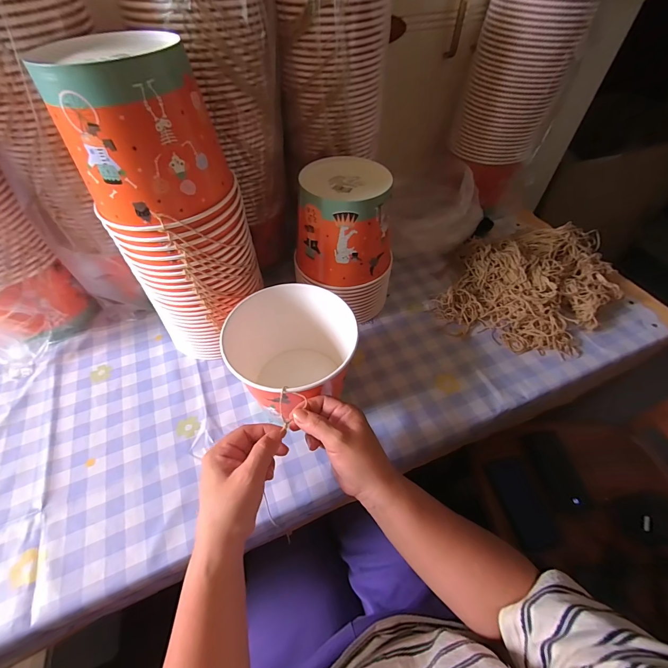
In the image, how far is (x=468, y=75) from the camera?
64.2 cm

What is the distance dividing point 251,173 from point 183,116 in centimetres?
17.7

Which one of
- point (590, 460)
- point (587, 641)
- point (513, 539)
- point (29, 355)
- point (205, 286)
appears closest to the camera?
point (587, 641)

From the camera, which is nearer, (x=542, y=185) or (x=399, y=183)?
(x=399, y=183)

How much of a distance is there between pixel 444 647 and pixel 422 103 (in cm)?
86.5

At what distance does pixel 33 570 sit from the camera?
0.363m

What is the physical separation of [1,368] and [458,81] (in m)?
0.970

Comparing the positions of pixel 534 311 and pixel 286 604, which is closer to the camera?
pixel 286 604

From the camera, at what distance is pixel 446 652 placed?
305 mm

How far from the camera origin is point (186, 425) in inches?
18.40

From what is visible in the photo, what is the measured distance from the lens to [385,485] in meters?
0.322

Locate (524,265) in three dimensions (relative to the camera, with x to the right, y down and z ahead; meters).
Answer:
(0.344, -0.123, 0.594)

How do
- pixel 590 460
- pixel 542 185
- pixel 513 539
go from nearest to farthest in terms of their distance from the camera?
pixel 513 539 < pixel 590 460 < pixel 542 185

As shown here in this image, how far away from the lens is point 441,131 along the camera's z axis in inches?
27.35

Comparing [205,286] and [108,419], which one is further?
[108,419]

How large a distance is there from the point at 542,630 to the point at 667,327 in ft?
1.952

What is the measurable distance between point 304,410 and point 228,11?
441 mm

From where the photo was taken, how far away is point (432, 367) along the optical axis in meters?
0.531

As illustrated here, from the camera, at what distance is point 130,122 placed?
0.289 meters

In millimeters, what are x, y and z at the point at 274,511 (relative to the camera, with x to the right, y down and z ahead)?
(-71, 214, 397)

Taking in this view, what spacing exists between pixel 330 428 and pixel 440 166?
0.642 metres

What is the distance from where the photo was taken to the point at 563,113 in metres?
0.940

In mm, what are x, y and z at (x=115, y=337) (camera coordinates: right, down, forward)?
(-378, 6, 569)
